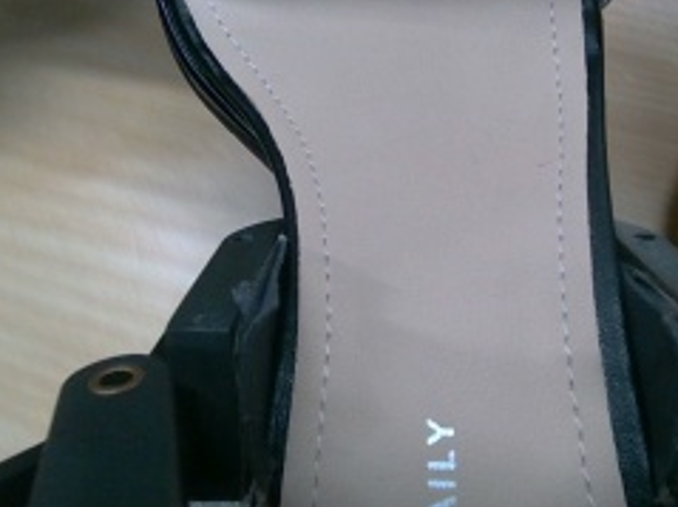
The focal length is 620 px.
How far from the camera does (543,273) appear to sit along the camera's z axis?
0.090 m

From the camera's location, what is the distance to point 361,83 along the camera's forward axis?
0.348 ft

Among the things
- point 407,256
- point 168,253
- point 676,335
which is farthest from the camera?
point 168,253

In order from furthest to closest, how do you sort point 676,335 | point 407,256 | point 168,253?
point 168,253
point 407,256
point 676,335

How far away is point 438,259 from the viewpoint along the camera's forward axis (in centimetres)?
9.3

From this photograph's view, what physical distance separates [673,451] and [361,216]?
5.3cm

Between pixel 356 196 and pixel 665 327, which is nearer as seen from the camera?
pixel 665 327

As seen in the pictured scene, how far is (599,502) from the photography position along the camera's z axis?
0.077m

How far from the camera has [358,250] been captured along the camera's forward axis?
9.5 centimetres

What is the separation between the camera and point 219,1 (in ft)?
0.368

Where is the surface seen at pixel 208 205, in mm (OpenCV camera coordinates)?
(-39, -15, 190)

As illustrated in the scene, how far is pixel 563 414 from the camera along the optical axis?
0.269 ft

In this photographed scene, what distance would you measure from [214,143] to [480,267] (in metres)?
0.128

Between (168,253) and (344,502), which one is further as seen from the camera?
(168,253)

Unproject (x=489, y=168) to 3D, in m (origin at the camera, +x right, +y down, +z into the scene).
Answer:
(0.024, -0.014, 0.097)

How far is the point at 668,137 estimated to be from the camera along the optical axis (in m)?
0.166

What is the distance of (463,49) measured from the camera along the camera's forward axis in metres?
0.107

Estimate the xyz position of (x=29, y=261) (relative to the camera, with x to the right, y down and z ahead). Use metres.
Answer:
(-0.095, 0.002, 0.197)

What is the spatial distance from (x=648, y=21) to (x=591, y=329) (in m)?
0.139

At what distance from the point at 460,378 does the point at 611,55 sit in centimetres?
13.8

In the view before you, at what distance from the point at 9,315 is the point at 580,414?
17.0cm

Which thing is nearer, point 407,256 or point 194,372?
point 194,372

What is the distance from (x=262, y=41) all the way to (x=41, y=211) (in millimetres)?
126
